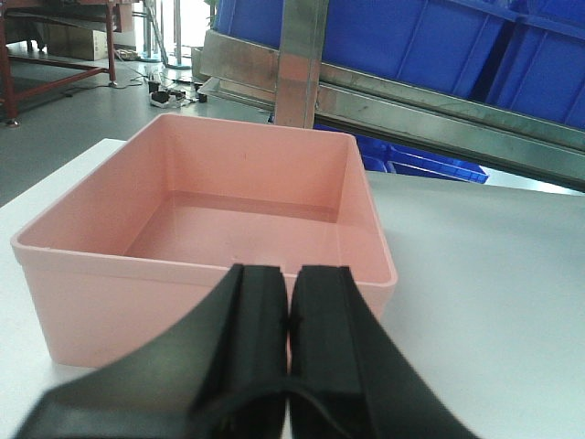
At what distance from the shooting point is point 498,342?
40.1 cm

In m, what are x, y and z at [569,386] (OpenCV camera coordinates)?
(0.227, 0.148, 0.358)

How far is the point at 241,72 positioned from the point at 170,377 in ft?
2.351

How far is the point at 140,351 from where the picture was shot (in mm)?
74

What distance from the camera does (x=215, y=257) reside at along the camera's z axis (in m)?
0.459

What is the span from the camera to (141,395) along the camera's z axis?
0.060 meters

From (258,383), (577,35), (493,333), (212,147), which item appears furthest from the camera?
(577,35)

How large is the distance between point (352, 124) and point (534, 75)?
12.33 inches

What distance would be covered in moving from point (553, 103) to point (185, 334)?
2.943ft

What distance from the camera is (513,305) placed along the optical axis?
454 millimetres

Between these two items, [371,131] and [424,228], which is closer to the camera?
[424,228]

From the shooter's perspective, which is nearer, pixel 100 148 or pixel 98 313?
pixel 98 313

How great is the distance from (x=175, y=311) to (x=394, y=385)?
0.814 feet

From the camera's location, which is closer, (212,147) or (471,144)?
(212,147)

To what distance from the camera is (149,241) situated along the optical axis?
1.544ft

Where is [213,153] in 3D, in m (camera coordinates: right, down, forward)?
(-0.086, -0.058, 0.562)

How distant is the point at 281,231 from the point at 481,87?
502mm

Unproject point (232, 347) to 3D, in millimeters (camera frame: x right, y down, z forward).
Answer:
(-9, 27, 82)

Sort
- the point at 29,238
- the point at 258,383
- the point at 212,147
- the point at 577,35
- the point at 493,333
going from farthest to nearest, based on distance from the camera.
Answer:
the point at 577,35
the point at 212,147
the point at 493,333
the point at 29,238
the point at 258,383

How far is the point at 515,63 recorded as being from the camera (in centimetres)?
76.4

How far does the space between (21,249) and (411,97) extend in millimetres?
630

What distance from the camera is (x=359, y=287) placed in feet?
0.880

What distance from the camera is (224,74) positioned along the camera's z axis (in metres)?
0.749
